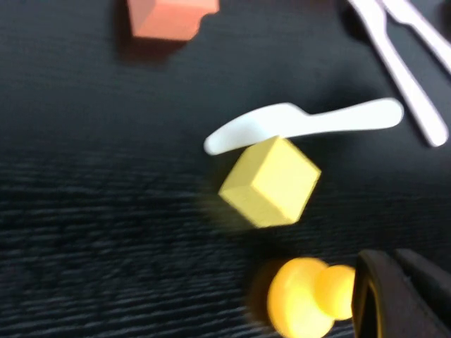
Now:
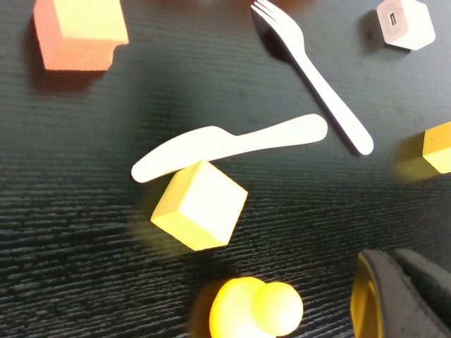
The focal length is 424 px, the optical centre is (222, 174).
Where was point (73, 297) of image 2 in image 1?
[145, 259]
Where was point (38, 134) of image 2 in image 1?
[122, 98]
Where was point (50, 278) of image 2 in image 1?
[126, 238]
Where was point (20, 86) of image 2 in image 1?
[108, 50]
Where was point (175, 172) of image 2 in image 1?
[246, 147]
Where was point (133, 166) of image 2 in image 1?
[208, 137]
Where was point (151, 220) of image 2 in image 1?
[219, 193]
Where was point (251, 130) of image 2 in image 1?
[324, 111]
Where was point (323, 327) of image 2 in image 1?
hidden
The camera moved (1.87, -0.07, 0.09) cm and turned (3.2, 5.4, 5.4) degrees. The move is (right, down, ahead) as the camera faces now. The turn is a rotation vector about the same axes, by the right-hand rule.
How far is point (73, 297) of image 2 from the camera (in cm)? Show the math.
In image 1: (145, 259)
Lens distortion: small
Without the rotation = (145, 259) rotated by (-3.2, -5.4, -5.4) degrees = (111, 295)
Parallax in x = 111 - 73 = 38 px
Pixels from centre = 111 - 222 = -111 px
Depth = (focal length · move right - pixels from centre · move ahead) / parallax = (424 · 1.87 - (-111) · 0.09) / 38 = (792.88 - (-9.99)) / 38 = 802.87 / 38 = 21.1 cm
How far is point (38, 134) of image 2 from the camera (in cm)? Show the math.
In image 1: (122, 98)
Lens distortion: small
Without the rotation = (122, 98) rotated by (-3.2, -5.4, -5.4) degrees = (74, 132)
Parallax in x = 74 - 38 = 36 px
Pixels from centre = 74 - 222 = -148 px
Depth = (focal length · move right - pixels from centre · move ahead) / parallax = (424 · 1.87 - (-148) · 0.09) / 36 = (792.88 - (-13.32)) / 36 = 806.2 / 36 = 22.4 cm
